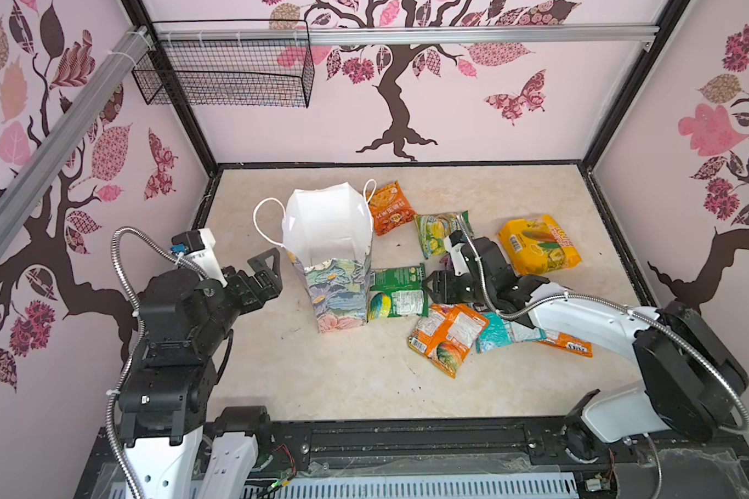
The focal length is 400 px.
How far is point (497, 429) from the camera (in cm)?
78.7
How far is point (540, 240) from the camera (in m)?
0.994
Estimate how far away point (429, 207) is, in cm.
113.2
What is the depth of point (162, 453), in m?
0.404
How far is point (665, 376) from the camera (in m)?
0.439
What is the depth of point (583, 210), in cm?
112.4
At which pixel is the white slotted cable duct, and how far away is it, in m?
(547, 483), 0.721 m
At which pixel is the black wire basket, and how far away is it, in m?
(254, 72), 0.814 m
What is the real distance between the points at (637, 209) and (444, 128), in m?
0.600
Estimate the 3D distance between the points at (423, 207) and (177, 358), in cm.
77.2
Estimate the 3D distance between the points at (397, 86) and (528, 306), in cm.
69.3
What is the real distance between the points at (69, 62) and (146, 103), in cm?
17.5
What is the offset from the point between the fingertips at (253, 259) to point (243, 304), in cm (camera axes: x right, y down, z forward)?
1.5, 5.2, -8.7
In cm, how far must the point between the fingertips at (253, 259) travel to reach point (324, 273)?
13.1
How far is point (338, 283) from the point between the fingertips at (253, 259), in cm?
18.1
